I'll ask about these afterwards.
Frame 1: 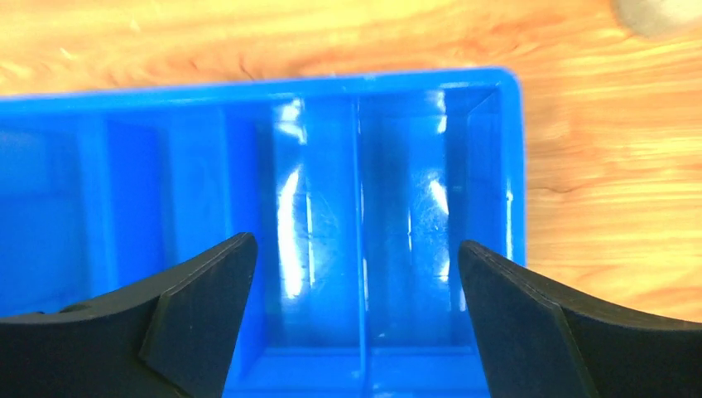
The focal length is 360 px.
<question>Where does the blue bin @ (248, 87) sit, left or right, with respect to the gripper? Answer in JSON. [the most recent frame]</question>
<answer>{"answer": "left"}</answer>
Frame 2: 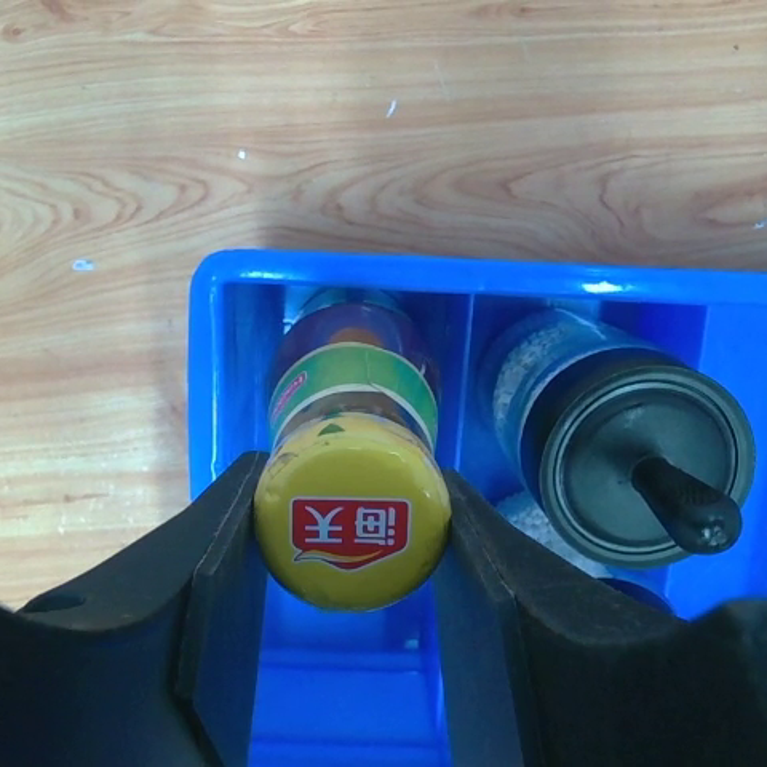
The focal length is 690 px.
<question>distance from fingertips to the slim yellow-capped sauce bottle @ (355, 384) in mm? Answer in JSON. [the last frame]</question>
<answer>{"answer_mm": 23}</answer>
